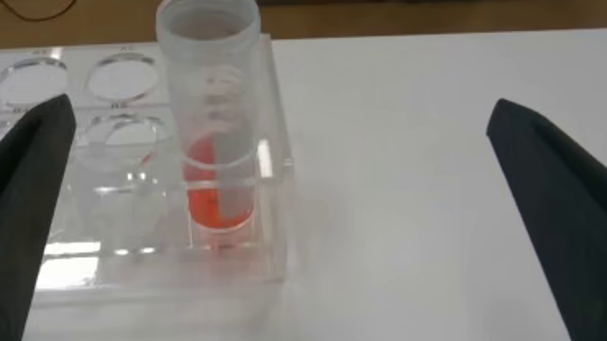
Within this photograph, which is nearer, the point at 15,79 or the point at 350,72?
the point at 15,79

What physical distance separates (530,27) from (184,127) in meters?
1.715

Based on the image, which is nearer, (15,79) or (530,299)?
(15,79)

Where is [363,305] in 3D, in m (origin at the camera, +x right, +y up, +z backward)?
(0.024, -0.055, -0.225)

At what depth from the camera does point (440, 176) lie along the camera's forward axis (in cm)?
27.5

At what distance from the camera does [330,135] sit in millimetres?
286

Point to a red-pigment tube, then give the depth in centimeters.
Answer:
(214,112), 16.8 centimeters

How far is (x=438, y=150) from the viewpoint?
28.6 cm

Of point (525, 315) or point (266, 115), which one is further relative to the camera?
point (525, 315)

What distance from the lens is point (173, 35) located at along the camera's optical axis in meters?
0.142

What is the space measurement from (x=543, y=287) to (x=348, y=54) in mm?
170

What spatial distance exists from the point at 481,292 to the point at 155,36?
4.666 feet

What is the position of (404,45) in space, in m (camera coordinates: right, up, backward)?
(0.063, 0.080, -0.343)

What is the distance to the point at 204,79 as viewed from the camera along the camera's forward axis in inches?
6.08

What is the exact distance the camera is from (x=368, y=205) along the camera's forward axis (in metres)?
0.258

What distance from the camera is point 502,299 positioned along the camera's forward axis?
0.233m

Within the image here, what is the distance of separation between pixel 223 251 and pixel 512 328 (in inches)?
4.76

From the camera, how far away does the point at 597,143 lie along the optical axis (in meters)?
0.300
